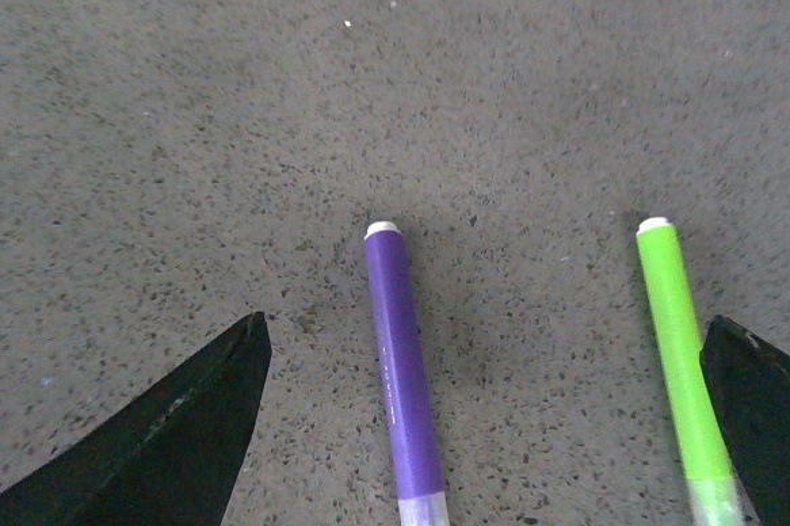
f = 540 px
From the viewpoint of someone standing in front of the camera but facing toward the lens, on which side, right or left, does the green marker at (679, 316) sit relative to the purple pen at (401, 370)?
left
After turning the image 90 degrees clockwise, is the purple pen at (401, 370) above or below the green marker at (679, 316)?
above
